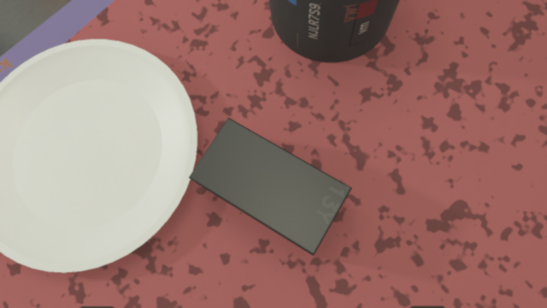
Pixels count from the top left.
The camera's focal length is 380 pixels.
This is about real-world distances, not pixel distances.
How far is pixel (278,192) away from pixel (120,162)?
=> approx. 9.9 cm
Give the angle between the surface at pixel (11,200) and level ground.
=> approx. 21 deg
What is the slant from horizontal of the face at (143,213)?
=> approx. 23 deg
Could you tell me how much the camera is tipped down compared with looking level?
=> approx. 75 deg
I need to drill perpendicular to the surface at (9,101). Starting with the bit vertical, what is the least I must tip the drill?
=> approx. 25 deg
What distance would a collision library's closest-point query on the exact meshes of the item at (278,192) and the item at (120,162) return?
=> approx. 0.5 cm
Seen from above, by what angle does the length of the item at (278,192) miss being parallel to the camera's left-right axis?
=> approx. 31 deg
